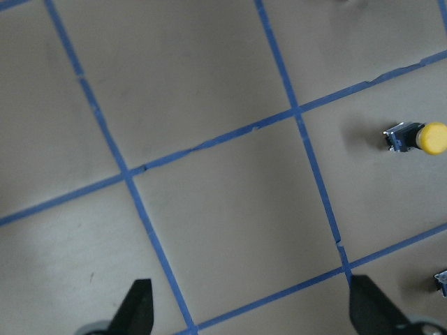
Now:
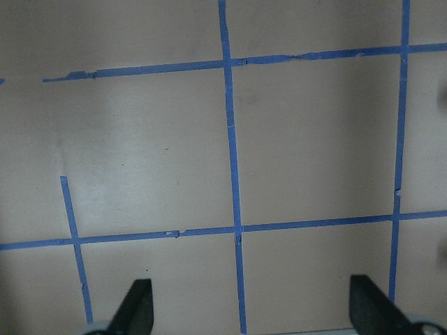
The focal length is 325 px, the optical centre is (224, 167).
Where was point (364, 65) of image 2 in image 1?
[263, 136]
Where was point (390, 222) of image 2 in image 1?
[343, 274]
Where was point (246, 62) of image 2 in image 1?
[145, 168]
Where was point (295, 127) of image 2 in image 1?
[215, 214]
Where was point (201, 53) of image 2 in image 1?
[97, 173]
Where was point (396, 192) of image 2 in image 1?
[338, 244]
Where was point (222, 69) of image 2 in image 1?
[123, 182]
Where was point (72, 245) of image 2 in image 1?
out of view
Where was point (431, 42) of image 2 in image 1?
[320, 96]
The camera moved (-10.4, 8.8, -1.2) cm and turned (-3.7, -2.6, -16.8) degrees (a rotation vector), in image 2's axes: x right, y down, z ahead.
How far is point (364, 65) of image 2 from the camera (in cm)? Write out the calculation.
Same point in image 1: (263, 136)
Lens distortion: small
With the camera's turn undone = (263, 136) rotated by (3.7, 2.6, 16.8) degrees = (289, 130)
Disparity in x = 289 - 364 = -75 px
Pixels from centre = 289 - 224 = 65 px
Depth = (focal length * move right - pixels from centre * move ahead) / disparity = (325 * (-10.4) - 65 * (-1.2)) / (-75) = (-3380 - (-78)) / (-75) = -3302 / (-75) = 44.0 cm
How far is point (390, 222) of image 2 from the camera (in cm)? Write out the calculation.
Same point in image 1: (343, 274)
Lens distortion: small
With the camera's turn undone = (343, 274) rotated by (3.7, 2.6, 16.8) degrees = (324, 284)
Disparity in x = 324 - 390 = -66 px
Pixels from centre = 324 - 224 = 100 px
Depth = (focal length * move right - pixels from centre * move ahead) / disparity = (325 * (-10.4) - 100 * (-1.2)) / (-66) = (-3380 - (-120)) / (-66) = -3260 / (-66) = 49.4 cm
